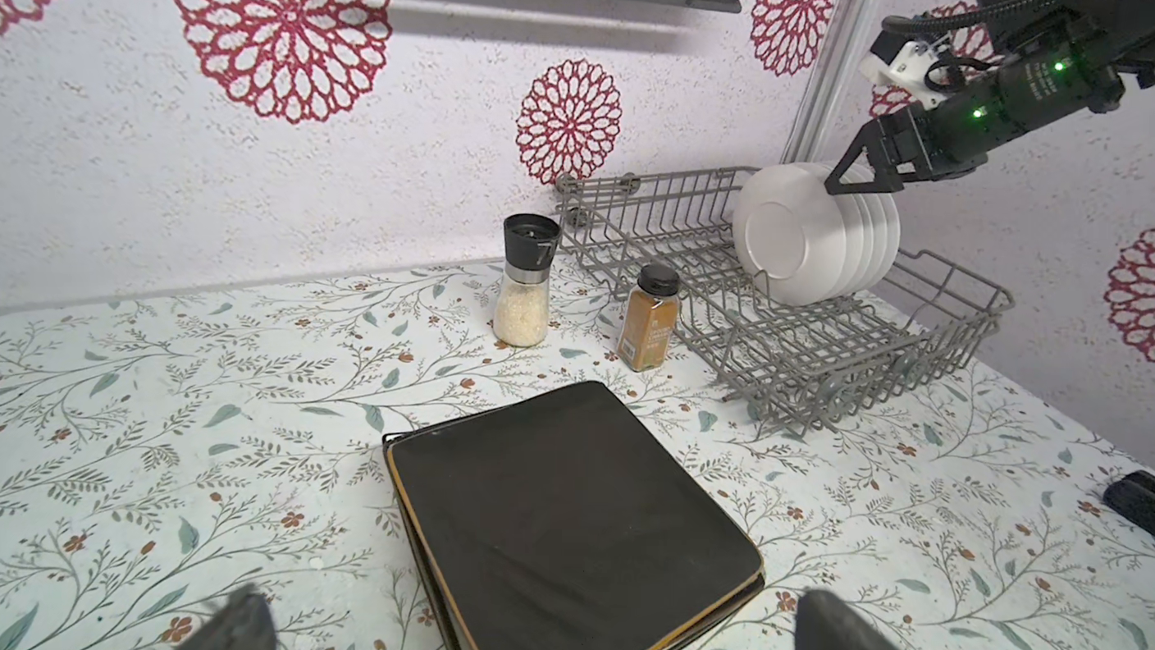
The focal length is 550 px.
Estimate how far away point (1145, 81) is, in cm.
41.8
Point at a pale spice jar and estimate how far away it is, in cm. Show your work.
Pixel: (650, 304)
Edges: (638, 371), (662, 265)
Apparent size = sqrt((662 - 638)^2 + (371 - 265)^2) = 109 px
Actual size: about 11.4 cm
Depth = focal length * actual size / apparent size = 550 * 11.4 / 109 = 57.5 cm
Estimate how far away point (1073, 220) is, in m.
0.68
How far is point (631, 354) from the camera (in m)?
0.62
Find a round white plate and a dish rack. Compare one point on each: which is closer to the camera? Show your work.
Round white plate: pixel (787, 232), depth: about 72.8 cm
Dish rack: pixel (673, 225), depth: about 94.9 cm
Depths: 72.8 < 94.9
Closer to the camera: round white plate
